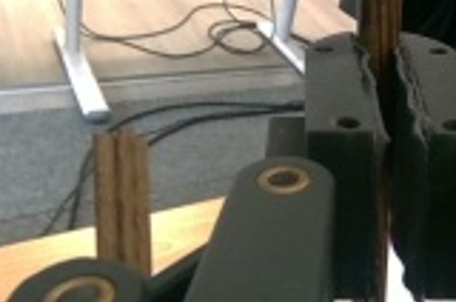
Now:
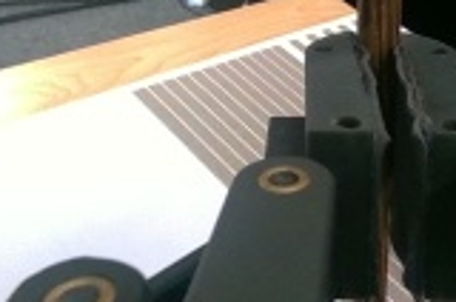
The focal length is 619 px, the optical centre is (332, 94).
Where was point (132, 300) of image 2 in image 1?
on the gripper
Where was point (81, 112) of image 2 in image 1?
hidden
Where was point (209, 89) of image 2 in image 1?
hidden
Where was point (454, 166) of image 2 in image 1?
on the gripper
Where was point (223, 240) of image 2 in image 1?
on the gripper
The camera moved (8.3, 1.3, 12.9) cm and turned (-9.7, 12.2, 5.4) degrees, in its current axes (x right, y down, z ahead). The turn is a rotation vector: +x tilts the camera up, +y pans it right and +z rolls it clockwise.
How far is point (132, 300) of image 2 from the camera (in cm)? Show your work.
In image 1: it moves with the camera, so can't triangulate
Estimated depth ≈ 5.8 cm
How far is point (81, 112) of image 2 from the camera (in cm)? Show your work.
In image 1: hidden, so can't triangulate
Estimated depth ≈ 42.7 cm
